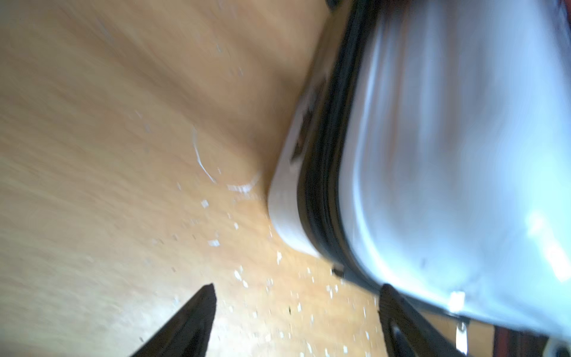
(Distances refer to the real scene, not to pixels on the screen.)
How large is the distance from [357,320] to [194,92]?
407mm

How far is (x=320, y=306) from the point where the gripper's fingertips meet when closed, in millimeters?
252

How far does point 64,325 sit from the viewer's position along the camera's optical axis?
0.177m

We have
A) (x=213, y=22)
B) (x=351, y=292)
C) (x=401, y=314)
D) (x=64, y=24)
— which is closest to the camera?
(x=401, y=314)

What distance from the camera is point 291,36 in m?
0.327

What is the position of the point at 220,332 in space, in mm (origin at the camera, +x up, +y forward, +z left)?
(-170, 235, 81)

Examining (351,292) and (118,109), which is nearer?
(118,109)

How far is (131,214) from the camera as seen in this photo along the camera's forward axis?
8.10 inches

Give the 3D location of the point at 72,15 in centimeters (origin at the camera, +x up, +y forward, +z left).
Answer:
(15.1, 19.8, 21.5)

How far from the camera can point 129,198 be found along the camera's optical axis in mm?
206

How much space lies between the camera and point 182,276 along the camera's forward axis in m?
0.222

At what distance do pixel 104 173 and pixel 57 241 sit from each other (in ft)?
0.215

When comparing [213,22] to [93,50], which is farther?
[213,22]

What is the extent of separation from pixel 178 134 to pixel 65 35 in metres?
0.127

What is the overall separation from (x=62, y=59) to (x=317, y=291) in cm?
39.1

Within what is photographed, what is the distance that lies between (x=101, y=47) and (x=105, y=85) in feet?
0.125

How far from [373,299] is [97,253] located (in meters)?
0.398

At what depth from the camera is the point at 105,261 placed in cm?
19.3

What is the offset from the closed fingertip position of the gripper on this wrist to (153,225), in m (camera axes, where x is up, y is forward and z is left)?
(0.003, 0.118, 0.144)

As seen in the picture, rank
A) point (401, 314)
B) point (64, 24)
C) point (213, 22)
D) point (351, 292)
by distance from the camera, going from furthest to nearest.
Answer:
point (351, 292)
point (213, 22)
point (64, 24)
point (401, 314)

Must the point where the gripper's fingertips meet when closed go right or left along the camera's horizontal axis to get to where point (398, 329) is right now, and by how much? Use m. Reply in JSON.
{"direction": "right", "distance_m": 0.045}

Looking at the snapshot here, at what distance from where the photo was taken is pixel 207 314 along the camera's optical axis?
0.075m

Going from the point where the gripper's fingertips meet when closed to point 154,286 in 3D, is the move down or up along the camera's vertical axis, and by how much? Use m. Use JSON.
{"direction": "down", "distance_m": 0.056}

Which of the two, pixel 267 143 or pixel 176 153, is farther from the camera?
pixel 267 143

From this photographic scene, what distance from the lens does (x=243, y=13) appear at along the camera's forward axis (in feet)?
0.949

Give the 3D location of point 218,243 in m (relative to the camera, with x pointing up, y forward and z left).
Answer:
(-0.074, 0.242, 0.085)

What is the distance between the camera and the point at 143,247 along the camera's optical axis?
0.208 m
